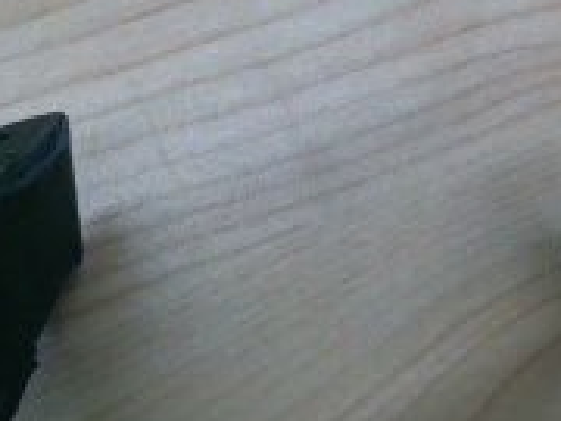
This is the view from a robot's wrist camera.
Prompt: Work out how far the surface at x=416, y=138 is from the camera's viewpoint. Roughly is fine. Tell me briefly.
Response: Approximately 11 centimeters.

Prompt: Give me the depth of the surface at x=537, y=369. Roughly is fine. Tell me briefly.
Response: 10 centimeters from the camera.

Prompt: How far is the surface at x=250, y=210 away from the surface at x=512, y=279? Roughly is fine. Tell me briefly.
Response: ~4 centimeters

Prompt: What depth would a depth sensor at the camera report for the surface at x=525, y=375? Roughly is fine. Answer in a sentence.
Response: The depth is 10 centimeters.

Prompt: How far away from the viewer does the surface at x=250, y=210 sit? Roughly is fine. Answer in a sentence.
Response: It's roughly 11 centimeters from the lens.

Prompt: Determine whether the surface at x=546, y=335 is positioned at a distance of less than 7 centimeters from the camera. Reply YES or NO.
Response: NO

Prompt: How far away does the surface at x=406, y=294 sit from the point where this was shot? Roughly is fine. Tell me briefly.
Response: Roughly 10 centimeters from the viewpoint.

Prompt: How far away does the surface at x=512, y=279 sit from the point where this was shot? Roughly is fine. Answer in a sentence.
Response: I'd say 10 centimeters.

